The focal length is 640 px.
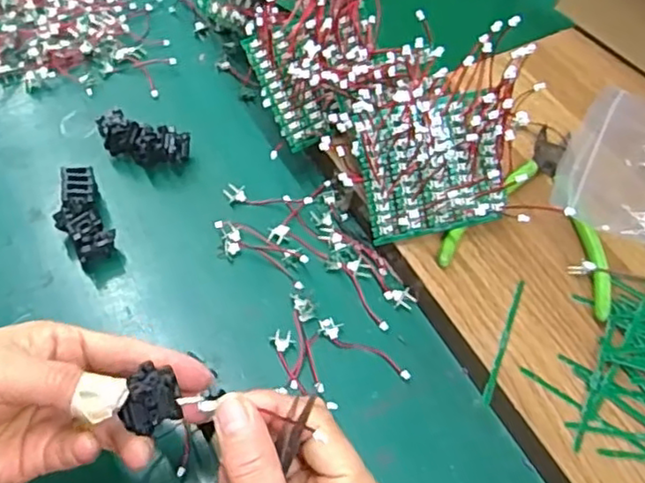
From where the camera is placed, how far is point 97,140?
1.551 ft

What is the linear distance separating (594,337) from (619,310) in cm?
2.4

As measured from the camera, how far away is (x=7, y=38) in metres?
0.506

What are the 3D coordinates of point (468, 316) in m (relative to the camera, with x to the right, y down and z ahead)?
(0.088, 0.046, 0.391)

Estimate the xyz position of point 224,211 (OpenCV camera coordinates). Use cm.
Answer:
(-6.9, -2.1, 44.6)

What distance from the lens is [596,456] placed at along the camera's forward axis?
1.149 feet

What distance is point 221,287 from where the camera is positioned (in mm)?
415

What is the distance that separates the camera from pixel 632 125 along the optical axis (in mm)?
479

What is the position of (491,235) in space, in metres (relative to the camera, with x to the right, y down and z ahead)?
(0.110, -0.004, 0.423)

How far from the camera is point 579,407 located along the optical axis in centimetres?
36.5

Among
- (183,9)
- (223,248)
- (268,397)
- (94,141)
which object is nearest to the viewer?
(268,397)

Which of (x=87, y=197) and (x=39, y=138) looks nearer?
(x=87, y=197)

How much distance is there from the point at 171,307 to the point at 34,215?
0.390 feet

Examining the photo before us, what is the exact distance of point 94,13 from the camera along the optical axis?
0.536m

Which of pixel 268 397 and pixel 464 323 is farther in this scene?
pixel 464 323

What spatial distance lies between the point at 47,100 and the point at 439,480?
0.395 meters

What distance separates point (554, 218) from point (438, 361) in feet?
0.416

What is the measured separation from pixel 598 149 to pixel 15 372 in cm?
39.6

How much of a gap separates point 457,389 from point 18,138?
359 millimetres

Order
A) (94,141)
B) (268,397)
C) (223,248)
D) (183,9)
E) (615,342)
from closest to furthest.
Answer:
(268,397) < (615,342) < (223,248) < (94,141) < (183,9)

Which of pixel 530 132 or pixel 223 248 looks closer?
pixel 223 248

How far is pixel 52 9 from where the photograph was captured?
532 mm

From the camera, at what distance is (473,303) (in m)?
0.396
